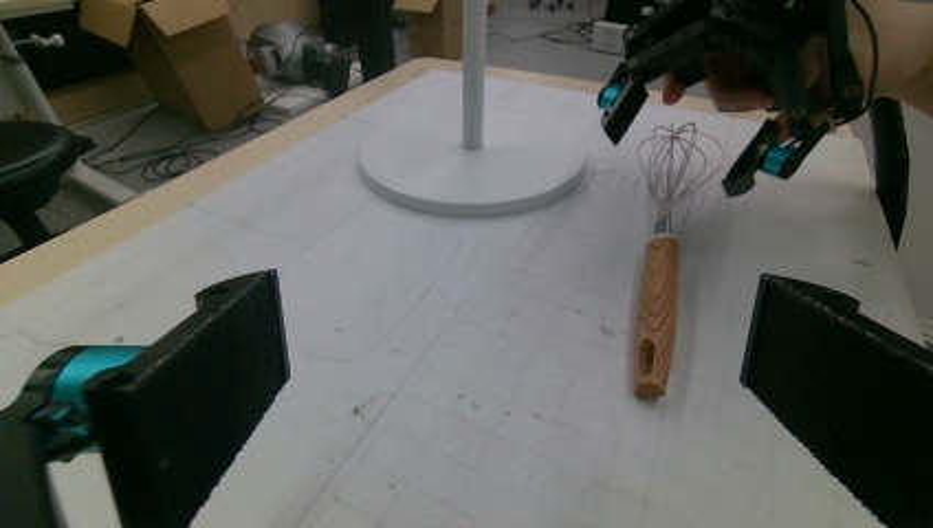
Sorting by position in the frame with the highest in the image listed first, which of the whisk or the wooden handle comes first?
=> The whisk
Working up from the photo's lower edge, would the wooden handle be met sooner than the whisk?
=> Yes
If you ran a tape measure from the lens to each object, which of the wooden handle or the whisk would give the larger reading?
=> The whisk
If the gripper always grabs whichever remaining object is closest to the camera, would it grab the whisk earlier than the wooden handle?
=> No
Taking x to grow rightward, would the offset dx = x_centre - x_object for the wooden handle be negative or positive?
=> Negative
